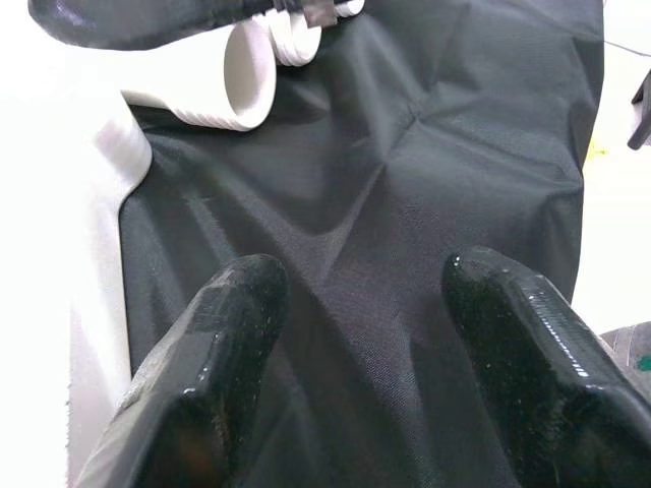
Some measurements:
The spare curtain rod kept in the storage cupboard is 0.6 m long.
Could you estimate how far the surface at 461,78 is from the camera? Give it in inches. Format: JSON
Answer:
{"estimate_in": 7.7}
Check whether the surface at 461,197 lies at a greater depth than the surface at 425,378. Format: JSON
Answer:
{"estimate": true}
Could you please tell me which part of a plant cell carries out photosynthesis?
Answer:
The chloroplast
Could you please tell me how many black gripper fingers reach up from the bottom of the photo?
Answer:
Two black gripper fingers reach up from the bottom of the photo.
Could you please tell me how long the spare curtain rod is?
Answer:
The spare curtain rod is 0.6 m long.
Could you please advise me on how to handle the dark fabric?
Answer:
Grip a loose fold or an edge gently and lift it slowly, so that it doesn't snag or tear.
What's the camera's distance to the surface at 377,100? Give it in inches. Format: JSON
Answer:
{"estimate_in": 7.3}
camera to the cover at 406,204 distance pls
Give it in inches. Format: JSON
Answer:
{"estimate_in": 5.9}
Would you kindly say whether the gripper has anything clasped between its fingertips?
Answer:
No, there doesn't appear to be anything clasped between its fingertips.
